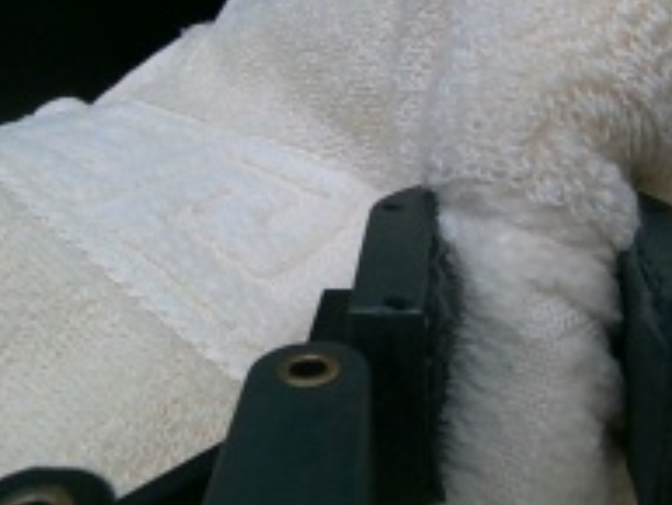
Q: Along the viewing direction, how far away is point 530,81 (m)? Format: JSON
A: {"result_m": 0.087}
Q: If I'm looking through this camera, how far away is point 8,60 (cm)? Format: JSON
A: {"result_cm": 80.4}
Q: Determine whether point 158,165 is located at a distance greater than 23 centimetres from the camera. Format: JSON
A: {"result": false}
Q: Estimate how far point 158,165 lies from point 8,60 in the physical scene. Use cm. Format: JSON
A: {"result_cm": 74.7}
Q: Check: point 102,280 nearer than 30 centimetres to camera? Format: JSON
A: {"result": true}
